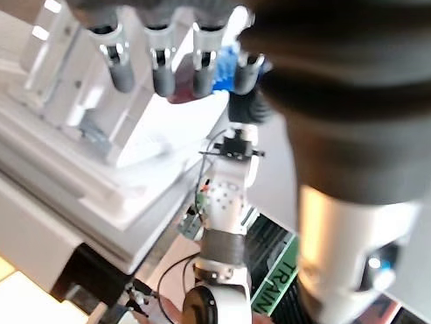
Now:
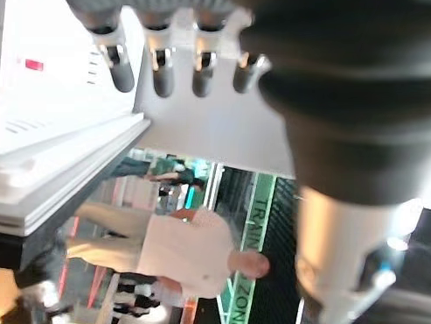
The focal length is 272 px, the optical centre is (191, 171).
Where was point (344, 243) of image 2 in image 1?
on the gripper
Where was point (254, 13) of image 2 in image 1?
on the gripper
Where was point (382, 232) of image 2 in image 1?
on the gripper
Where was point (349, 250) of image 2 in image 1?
on the gripper
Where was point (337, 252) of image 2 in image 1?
on the gripper
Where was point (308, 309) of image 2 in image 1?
on the gripper
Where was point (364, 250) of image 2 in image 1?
on the gripper
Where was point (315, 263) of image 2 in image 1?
on the gripper
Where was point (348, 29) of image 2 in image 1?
on the gripper
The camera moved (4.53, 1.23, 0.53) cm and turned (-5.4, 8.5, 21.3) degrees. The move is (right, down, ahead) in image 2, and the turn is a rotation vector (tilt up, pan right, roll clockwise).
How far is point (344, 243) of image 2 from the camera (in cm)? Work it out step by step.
In image 1: it moves with the camera, so can't triangulate
Estimated depth: about 7.8 cm
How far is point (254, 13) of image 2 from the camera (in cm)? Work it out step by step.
In image 1: it moves with the camera, so can't triangulate
Estimated depth: about 5.8 cm
